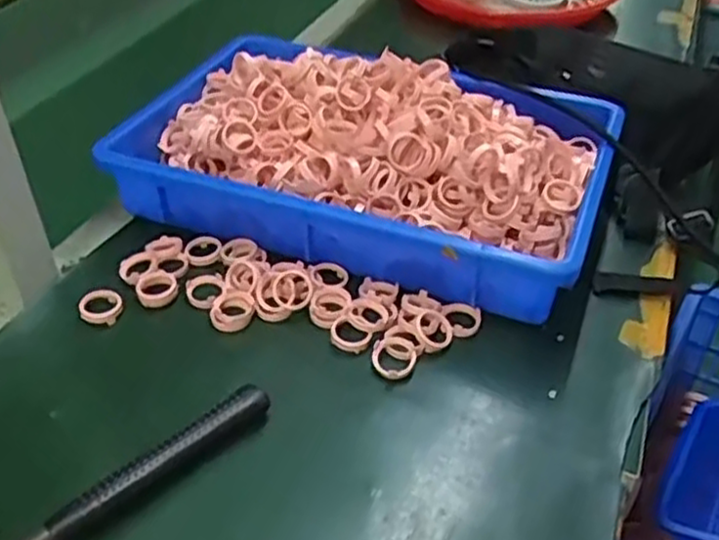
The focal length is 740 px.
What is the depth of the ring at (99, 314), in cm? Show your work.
Endpoints: (77, 307), (123, 307)
Physical size ≈ 3.2 cm
Apparent size = 123 - 77 = 46 px
Distance = focal length * physical size / apparent size = 740 * 3.2 / 46 = 51.5 cm
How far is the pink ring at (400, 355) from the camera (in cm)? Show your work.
Endpoints: (371, 358), (417, 358)
Physical size ≈ 3.0 cm
Apparent size = 417 - 371 = 46 px
Distance = focal length * physical size / apparent size = 740 * 3.0 / 46 = 48.3 cm
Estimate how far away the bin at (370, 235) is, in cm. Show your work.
Endpoints: (101, 138), (582, 269)
Physical size ≈ 40.4 cm
Apparent size = sqrt((582 - 101)^2 + (269 - 138)^2) = 499 px
Distance = focal length * physical size / apparent size = 740 * 40.4 / 499 = 59.9 cm
